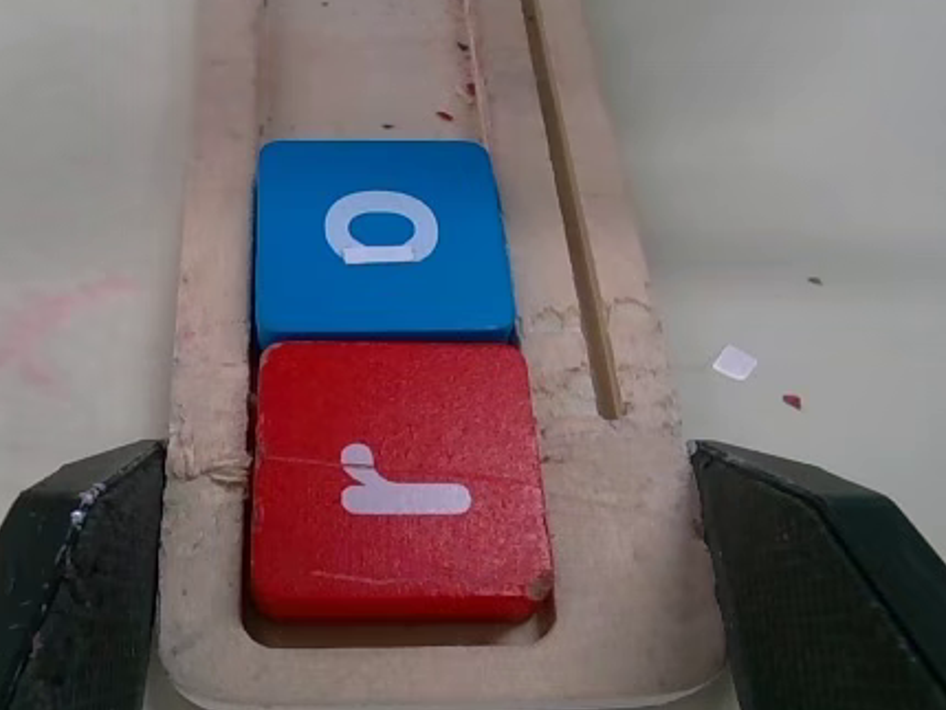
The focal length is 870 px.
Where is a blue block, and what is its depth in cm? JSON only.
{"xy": [379, 236], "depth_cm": 10.9}
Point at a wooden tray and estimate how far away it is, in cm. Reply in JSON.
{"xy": [379, 5], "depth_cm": 14.1}
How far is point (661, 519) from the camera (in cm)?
9.8
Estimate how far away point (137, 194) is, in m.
0.126
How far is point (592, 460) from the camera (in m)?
0.101
